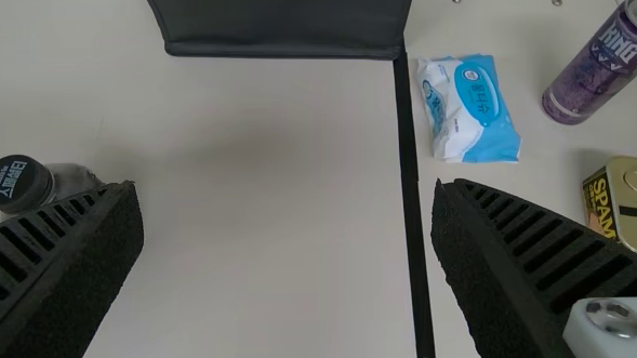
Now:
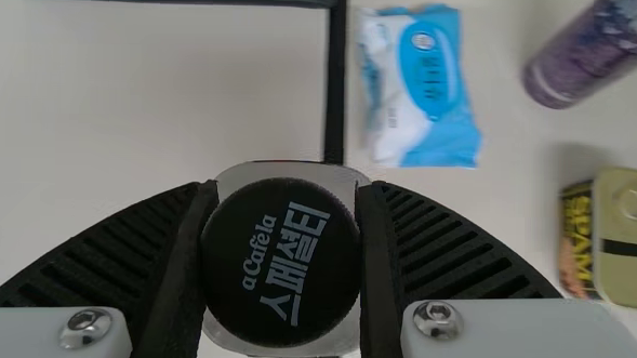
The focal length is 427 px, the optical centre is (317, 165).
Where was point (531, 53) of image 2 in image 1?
[546, 86]
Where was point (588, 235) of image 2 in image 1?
[608, 204]
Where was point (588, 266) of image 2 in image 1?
[612, 226]
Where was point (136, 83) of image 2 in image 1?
[257, 114]
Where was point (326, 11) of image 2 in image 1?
[392, 62]
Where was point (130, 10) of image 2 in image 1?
[248, 64]
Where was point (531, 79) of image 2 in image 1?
[549, 103]
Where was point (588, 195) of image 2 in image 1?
[604, 176]
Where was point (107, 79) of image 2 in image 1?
[235, 111]
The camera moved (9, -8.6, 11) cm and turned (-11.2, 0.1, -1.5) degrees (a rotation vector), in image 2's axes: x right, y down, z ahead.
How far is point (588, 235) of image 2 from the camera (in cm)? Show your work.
Same point in image 1: (608, 204)
Lens distortion: small
Without the rotation = (608, 204) rotated by (11.2, -0.1, 1.5) degrees = (607, 128)
Parallax in y = 128 - 235 = -107 px
Pixels from centre = 128 - 165 = -37 px
Depth = (focal length · move down - pixels from centre · move ahead) / parallax = (427 · (-8.6) - (-37) · 11) / (-107) = (-3672.2 - (-407)) / (-107) = -3265.2 / (-107) = 30.5 cm
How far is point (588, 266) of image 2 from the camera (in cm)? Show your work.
Same point in image 1: (612, 226)
Lens distortion: small
Without the rotation = (612, 226) rotated by (11.2, -0.1, 1.5) degrees = (607, 150)
Parallax in y = 150 - 266 = -116 px
Pixels from centre = 150 - 165 = -15 px
Depth = (focal length · move down - pixels from centre · move ahead) / parallax = (427 · (-8.6) - (-15) · 11) / (-116) = (-3672.2 - (-165)) / (-116) = -3507.2 / (-116) = 30.2 cm
